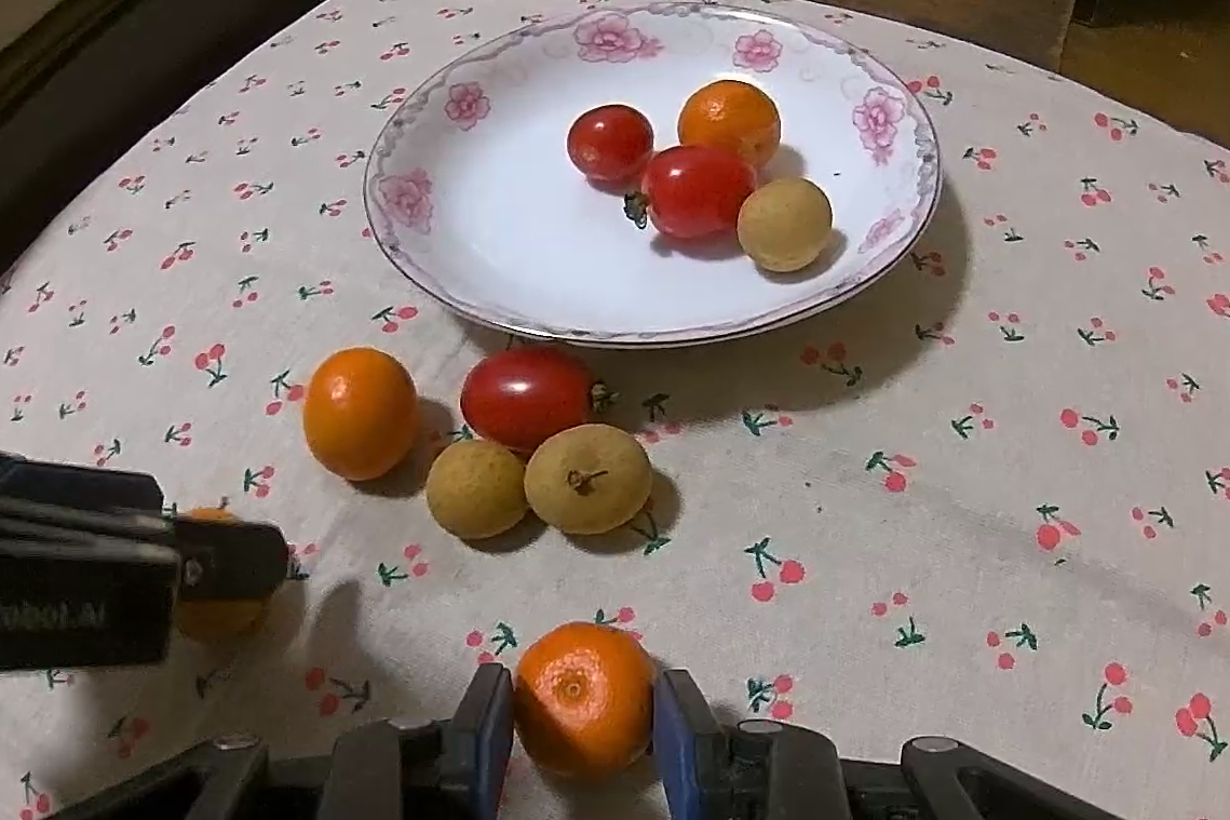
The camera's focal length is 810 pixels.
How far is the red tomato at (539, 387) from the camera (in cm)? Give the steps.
Real size ~ 3.4 cm
Endpoints: (471, 427), (582, 363)
Size in the image = sqrt((582 - 471)**2 + (427 - 363)**2) = 128 px
Depth = focal length * real size / size in the image = 810 * 3.4 / 128 = 21.5 cm
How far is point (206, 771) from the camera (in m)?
0.08
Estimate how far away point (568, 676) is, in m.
0.15
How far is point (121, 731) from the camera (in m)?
0.20
